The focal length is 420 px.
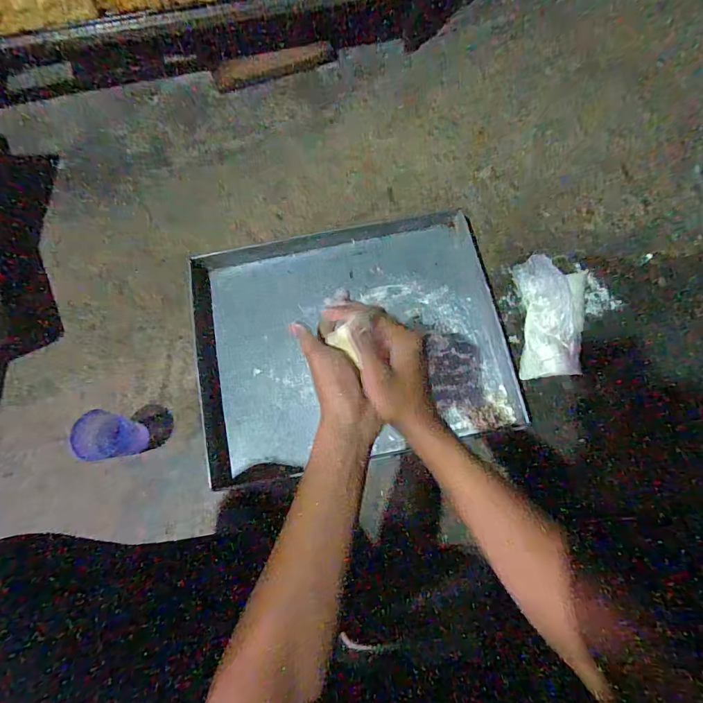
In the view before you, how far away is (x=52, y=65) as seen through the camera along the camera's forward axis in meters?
0.815

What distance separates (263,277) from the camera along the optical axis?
785mm

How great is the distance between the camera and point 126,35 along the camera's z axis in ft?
2.663

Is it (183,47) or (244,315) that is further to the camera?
(183,47)

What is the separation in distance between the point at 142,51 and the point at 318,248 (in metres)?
0.533

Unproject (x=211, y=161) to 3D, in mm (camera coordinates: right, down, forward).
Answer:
(-295, -399, 883)

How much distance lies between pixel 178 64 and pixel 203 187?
256mm

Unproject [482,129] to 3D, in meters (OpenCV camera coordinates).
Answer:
(0.273, -0.461, 0.871)

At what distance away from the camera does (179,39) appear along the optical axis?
83.5 cm

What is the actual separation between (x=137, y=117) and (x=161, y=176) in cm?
13.9

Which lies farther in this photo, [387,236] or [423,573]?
[387,236]

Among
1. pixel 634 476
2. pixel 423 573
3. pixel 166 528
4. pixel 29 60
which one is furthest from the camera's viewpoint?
pixel 29 60

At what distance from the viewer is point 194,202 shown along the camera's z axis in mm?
852

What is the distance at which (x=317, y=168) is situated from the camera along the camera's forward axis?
862 millimetres

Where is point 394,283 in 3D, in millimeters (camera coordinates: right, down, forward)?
(81, -128, 793)

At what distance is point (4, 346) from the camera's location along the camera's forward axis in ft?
2.444

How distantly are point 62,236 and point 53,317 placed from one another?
0.160 metres

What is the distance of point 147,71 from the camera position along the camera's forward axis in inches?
33.65

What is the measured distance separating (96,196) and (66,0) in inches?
13.50

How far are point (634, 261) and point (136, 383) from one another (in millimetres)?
974

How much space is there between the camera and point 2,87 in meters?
0.804

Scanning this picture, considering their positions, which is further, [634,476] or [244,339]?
[244,339]

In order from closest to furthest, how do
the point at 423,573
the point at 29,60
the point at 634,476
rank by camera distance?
the point at 423,573, the point at 634,476, the point at 29,60
